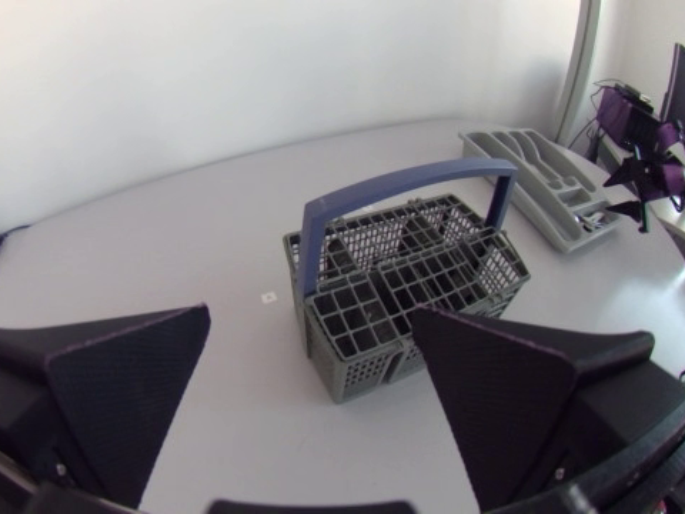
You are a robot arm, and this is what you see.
1. which one closer to camera, the point at (112, 96) or the point at (424, 244)?
point at (424, 244)
2. Straight-line distance, the point at (109, 390) to the point at (171, 13)? [cm] Leave out the unit.
61.7
3. Please identify which of the point at (378, 371) and the point at (109, 390) is nearest the camera.
point at (109, 390)
4. Pick the farther one: the point at (171, 13) or the point at (441, 283).
point at (171, 13)
